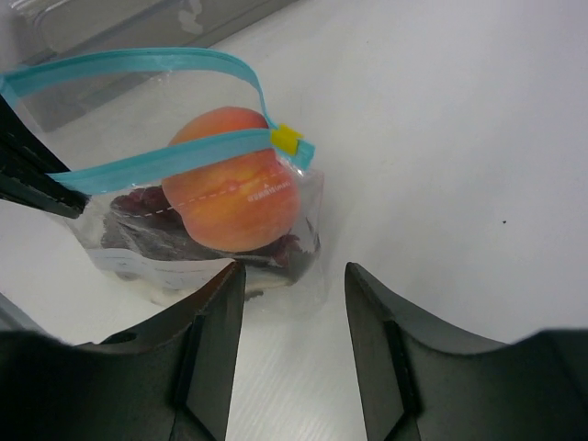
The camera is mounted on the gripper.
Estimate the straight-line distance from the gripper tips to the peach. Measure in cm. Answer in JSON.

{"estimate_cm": 4.9}

